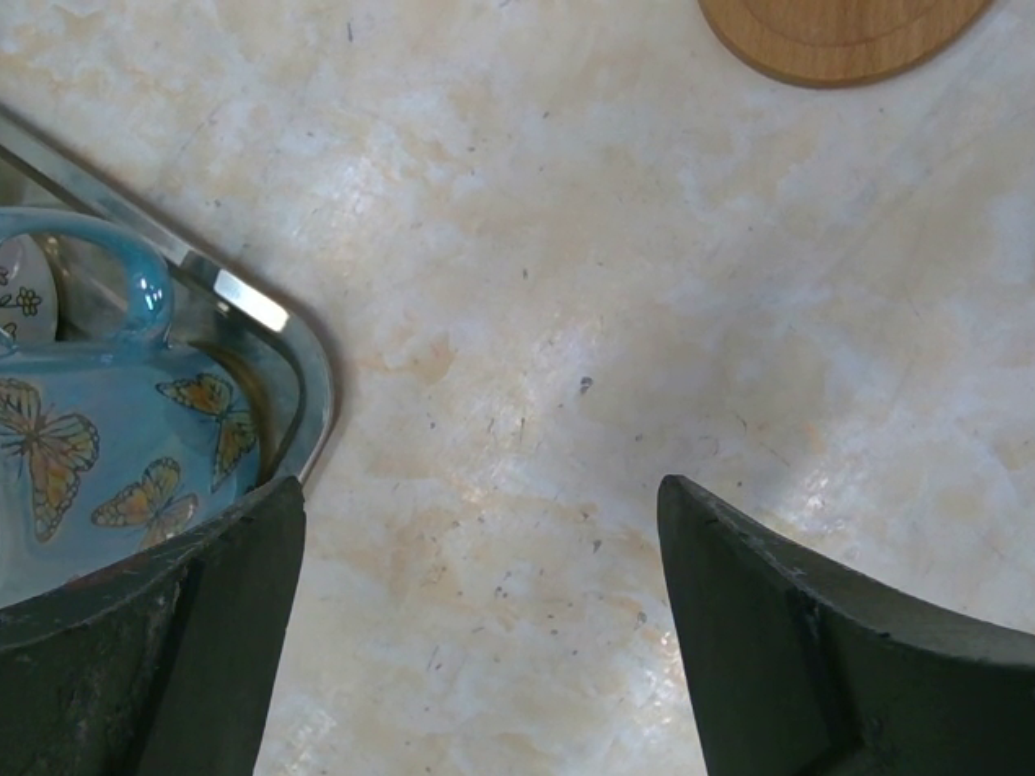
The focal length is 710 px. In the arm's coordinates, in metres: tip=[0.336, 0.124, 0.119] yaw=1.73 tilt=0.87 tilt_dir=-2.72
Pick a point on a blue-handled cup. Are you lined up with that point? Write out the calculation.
Blue-handled cup: at (12, 463)
Where the gripper would land if it went straight down: (569, 444)
Offset right in the picture ≈ -0.125 m
Offset up in the picture ≈ 0.001 m
Picture right, in the arm's axes = (cos(yaw), sin(yaw)) = (cos(1.73), sin(1.73)) = (-0.159, 0.987)
Picture up, in the arm's axes = (-sin(yaw), cos(yaw)) = (-0.987, -0.159)
Move = offset right × picture right + offset up × picture up = -0.125 × (-0.159, 0.987) + 0.001 × (-0.987, -0.159) = (0.019, -0.124) m
New position = tip + move = (0.336, 0.124) + (0.019, -0.124) = (0.355, 0.000) m
Distance to move = √(0.019² + (-0.124)²) = 0.125 m
Lined up (within 0.02 m)? 0.125 ≥ 0.02, so no
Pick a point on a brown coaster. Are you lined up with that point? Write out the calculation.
Brown coaster: at (817, 41)
Where the gripper would land if it went straight down: (569, 444)
Offset right in the picture ≈ 0.076 m
Offset up in the picture ≈ 0.126 m
Picture right, in the arm's axes = (cos(yaw), sin(yaw)) = (cos(1.73), sin(1.73)) = (-0.159, 0.987)
Picture up, in the arm's axes = (-sin(yaw), cos(yaw)) = (-0.987, -0.159)
Move = offset right × picture right + offset up × picture up = 0.076 × (-0.159, 0.987) + 0.126 × (-0.987, -0.159) = (-0.136, 0.055) m
New position = tip + move = (0.336, 0.124) + (-0.136, 0.055) = (0.200, 0.179) m
Distance to move = √((-0.136)² + 0.055²) = 0.147 m
Lined up (within 0.02 m)? 0.147 ≥ 0.02, so no
